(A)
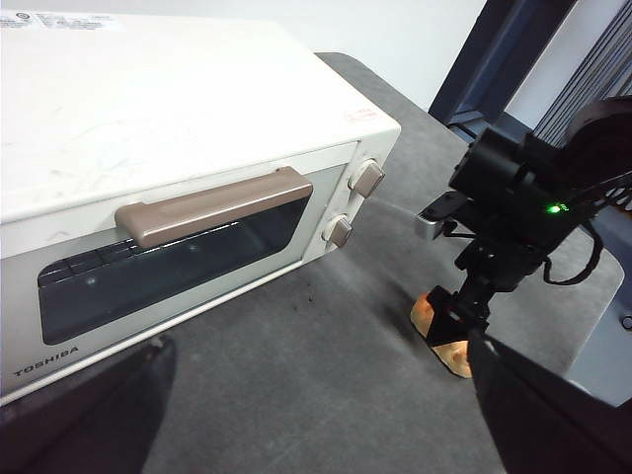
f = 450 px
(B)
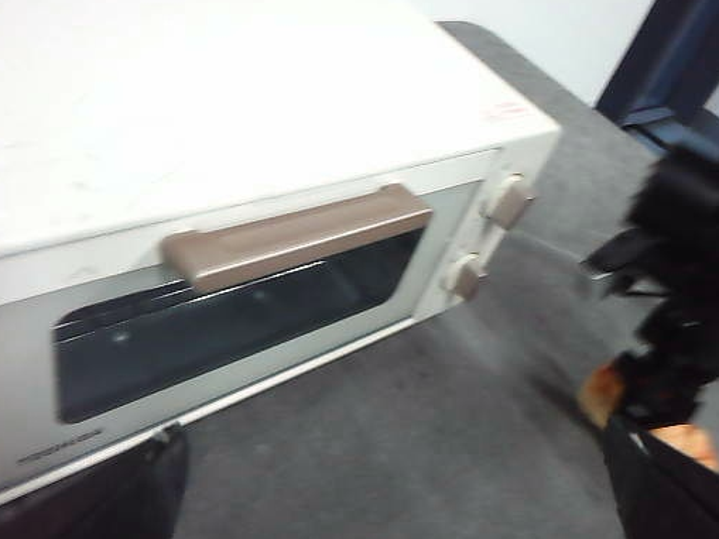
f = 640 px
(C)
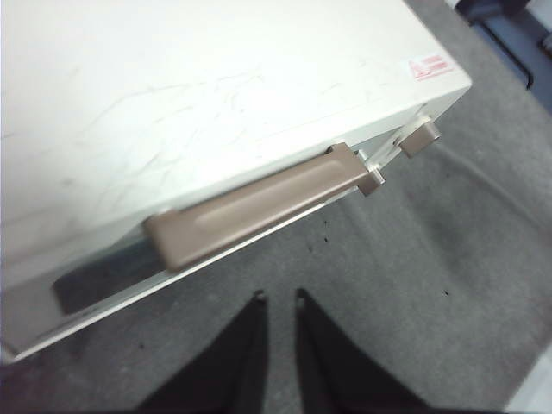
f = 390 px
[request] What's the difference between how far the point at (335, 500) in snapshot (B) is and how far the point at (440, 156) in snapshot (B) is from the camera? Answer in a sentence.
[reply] The point at (335, 500) in snapshot (B) sits 0.058m further back.
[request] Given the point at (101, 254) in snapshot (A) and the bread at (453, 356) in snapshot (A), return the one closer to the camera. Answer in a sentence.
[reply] That's the point at (101, 254) in snapshot (A).
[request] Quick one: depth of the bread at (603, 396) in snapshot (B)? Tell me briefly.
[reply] Roughly 0.485m from the viewpoint.
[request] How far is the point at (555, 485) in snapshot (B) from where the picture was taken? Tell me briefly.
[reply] Around 0.466m.
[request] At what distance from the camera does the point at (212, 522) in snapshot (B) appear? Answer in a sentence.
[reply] The depth is 0.378m.
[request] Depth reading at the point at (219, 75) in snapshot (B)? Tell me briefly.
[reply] Somewhere near 0.336m.
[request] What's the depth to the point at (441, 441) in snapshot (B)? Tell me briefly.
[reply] 0.464m from the camera.
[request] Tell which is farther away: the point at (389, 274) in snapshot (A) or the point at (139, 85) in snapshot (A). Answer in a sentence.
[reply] The point at (389, 274) in snapshot (A), it's more distant.
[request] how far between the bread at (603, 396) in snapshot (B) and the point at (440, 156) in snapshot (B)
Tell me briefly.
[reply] roughly 0.254m
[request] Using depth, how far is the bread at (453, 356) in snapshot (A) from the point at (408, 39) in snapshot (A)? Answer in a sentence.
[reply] The distance is about 1.127m.
